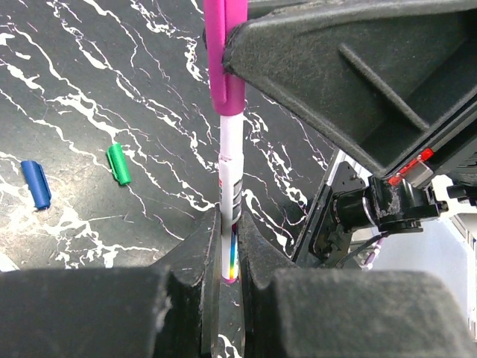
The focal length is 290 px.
Q: From where the camera stands, is the blue cap at pixel (32, 169) or the green cap at pixel (115, 153) closer?
A: The blue cap sits closer.
Q: Next, the distance between the blue cap at pixel (32, 169) and the green cap at pixel (115, 153). In mm, please. Roughly is fine.
A: It comes to 72 mm.
Q: what length is the blue cap at pixel (32, 169)
In mm, please. Roughly is fine.
A: Estimated 43 mm.
